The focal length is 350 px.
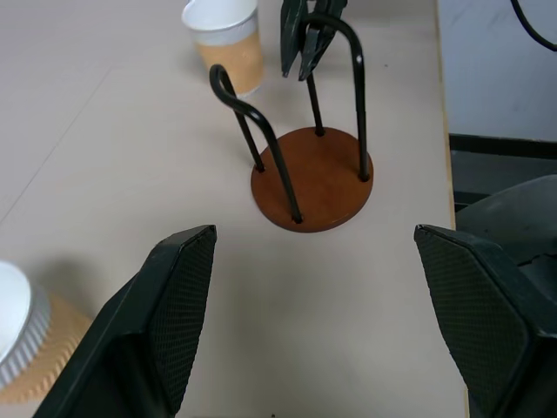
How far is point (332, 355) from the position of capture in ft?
0.72

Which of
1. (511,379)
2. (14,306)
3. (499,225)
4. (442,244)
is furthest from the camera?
(499,225)

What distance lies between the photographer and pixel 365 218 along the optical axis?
0.896 feet

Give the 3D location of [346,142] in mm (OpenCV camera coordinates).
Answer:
(60, -60, 305)

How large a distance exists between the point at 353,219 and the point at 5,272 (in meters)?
0.23

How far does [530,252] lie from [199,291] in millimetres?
487

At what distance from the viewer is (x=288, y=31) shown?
8.72 inches

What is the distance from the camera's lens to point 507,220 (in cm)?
44.6

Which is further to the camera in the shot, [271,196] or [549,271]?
[549,271]

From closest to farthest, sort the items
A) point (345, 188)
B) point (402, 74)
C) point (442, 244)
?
point (442, 244), point (345, 188), point (402, 74)

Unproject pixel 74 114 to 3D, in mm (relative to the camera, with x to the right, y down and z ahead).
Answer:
(-229, -108, 382)

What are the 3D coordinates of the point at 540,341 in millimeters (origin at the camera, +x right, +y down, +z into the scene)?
(44, 22, 56)

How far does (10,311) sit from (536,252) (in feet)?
1.73

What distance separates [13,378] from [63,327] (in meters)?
0.03

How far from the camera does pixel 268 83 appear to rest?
36.7 cm

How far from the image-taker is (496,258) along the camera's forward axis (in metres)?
0.07

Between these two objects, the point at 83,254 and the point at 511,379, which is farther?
the point at 83,254

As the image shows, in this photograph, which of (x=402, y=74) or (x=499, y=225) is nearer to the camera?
(x=402, y=74)

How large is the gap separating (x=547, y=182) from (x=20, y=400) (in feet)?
1.78

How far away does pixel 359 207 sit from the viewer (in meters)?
0.27

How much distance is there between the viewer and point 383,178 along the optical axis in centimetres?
29.0

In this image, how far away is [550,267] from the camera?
16.44 inches

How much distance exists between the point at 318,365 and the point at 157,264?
177mm
